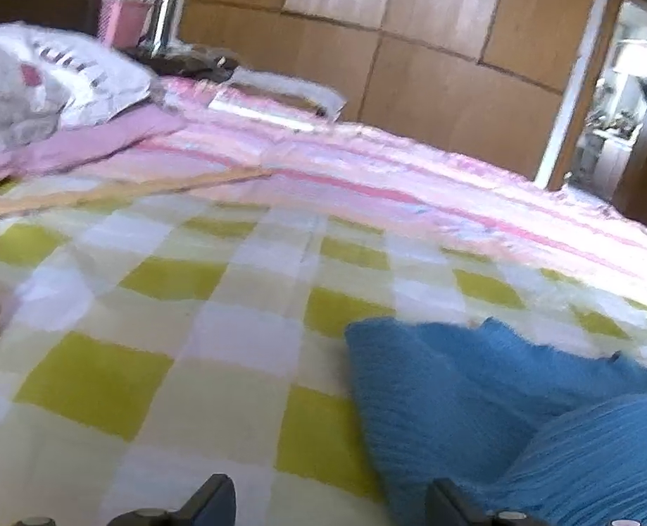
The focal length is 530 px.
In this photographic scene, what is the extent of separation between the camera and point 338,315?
0.314 metres

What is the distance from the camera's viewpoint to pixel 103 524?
0.484 feet

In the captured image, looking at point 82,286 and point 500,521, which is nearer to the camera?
point 500,521

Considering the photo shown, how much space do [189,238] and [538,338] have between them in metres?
0.266

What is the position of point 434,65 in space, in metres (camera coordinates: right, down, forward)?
(0.456, -0.849, 2.081)

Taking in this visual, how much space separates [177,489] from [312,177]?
0.546 metres

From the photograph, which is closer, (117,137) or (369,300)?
(369,300)

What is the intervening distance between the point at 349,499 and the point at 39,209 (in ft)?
1.083

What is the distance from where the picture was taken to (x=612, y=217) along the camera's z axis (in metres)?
1.112

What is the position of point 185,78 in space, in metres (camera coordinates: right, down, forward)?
(-0.335, -0.466, 1.218)

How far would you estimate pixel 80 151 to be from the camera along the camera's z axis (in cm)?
54.2

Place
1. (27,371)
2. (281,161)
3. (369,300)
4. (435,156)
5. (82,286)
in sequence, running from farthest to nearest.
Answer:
(435,156), (281,161), (369,300), (82,286), (27,371)

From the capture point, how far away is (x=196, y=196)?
513 mm

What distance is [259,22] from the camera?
207.1 centimetres

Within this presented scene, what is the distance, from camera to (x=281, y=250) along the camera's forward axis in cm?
38.9

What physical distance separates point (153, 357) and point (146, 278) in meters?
0.085

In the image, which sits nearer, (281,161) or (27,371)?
(27,371)

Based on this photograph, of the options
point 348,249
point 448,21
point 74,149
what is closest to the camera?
point 348,249

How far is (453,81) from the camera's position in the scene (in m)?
2.103

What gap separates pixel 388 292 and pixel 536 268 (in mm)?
244

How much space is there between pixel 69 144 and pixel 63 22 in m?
0.763

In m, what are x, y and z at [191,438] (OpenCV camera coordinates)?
(-0.052, 0.067, 0.192)

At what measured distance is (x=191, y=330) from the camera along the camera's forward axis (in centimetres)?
26.1
